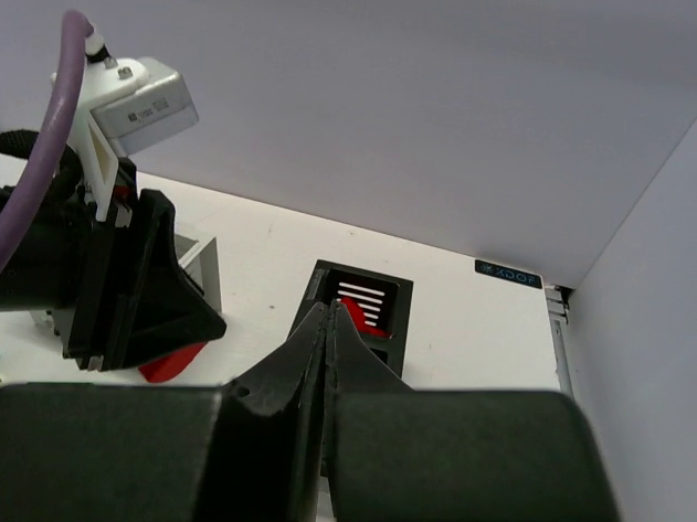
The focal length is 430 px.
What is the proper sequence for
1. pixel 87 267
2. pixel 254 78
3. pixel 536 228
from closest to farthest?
pixel 87 267
pixel 254 78
pixel 536 228

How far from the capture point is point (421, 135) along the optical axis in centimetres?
61.1

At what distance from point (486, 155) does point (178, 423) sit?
24.85 inches

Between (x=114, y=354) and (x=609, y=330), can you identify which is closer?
(x=114, y=354)

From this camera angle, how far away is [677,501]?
0.394 metres

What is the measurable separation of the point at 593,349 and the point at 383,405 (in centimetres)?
67.8

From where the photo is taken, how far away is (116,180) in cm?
20.4

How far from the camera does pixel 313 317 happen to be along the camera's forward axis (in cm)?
13.1

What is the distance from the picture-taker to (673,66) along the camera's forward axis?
49.3 centimetres

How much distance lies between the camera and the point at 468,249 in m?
0.713

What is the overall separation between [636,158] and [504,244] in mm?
212

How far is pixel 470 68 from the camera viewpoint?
0.543 m

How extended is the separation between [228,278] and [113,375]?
0.625ft

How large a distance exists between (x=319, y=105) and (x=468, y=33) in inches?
8.52

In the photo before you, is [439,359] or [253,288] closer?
[439,359]

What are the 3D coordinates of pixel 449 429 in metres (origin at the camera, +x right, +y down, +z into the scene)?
(0.007, 0.013, 0.032)

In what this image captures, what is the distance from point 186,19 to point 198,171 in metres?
0.236

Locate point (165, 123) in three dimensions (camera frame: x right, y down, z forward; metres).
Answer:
(-0.084, -0.063, 0.197)

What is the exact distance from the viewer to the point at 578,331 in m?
0.660

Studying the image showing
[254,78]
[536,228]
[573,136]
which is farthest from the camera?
[536,228]

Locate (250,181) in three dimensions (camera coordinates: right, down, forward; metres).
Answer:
(-0.165, -0.133, 0.727)

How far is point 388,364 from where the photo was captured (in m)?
0.380

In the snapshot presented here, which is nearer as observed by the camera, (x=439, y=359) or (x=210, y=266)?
(x=210, y=266)
